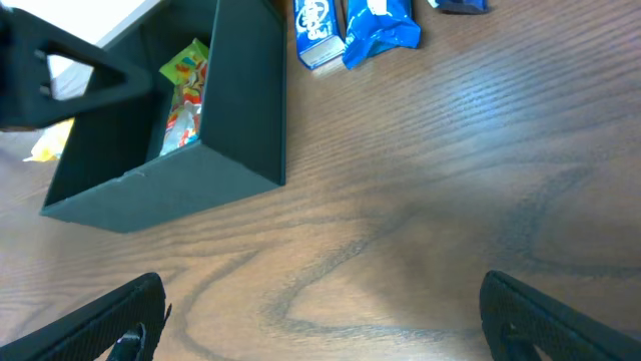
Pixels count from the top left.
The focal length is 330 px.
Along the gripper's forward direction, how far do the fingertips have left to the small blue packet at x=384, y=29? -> 16.5 centimeters
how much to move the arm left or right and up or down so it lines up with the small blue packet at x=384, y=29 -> Right 4.3 centimeters, then up 7.2 centimeters
